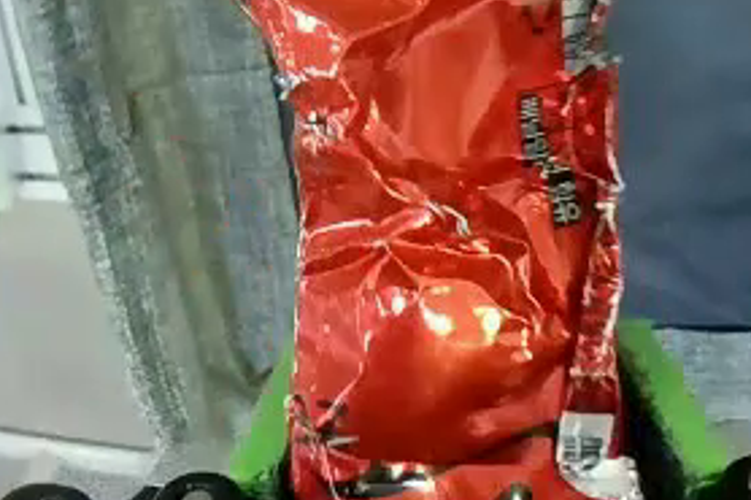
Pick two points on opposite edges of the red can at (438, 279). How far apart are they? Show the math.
Actual size ≈ 4.1 cm
Endpoints: (298, 287), (619, 269)
Size in the image = √((619 − 298)² + (287 − 269)²) = 322 px
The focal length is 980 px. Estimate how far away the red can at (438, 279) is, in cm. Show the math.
Distance = focal length × actual size ÷ size in the image = 980 × 4.1 ÷ 322 = 12.5 cm
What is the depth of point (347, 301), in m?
0.121
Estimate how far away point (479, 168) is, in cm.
12.2
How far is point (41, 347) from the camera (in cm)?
164.2
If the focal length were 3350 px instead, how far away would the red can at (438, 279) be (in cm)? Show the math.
Distance = focal length × actual size ÷ size in the image = 3350 × 4.1 ÷ 322 = 42.7 cm
